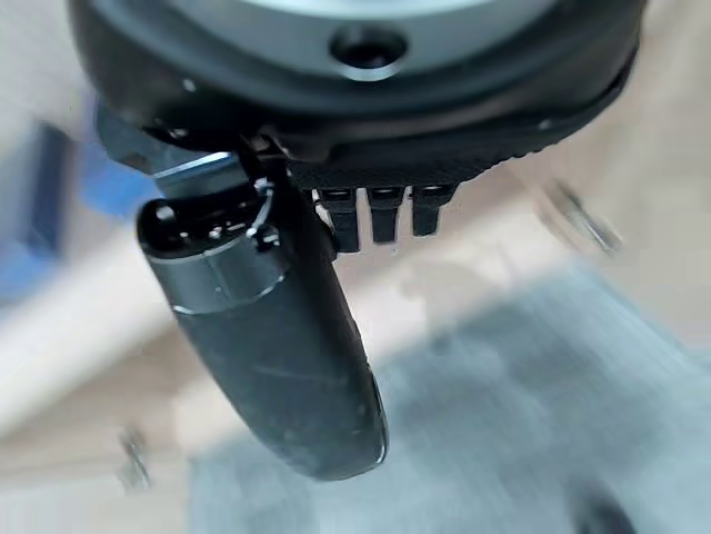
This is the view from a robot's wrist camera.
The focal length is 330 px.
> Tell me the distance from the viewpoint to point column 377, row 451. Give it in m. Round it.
0.11
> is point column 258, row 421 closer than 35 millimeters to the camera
Nope
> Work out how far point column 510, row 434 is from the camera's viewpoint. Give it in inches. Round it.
18
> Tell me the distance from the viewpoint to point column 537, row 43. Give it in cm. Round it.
4
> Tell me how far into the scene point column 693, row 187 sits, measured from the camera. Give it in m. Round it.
0.21
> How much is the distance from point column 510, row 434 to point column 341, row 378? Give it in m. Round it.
0.47
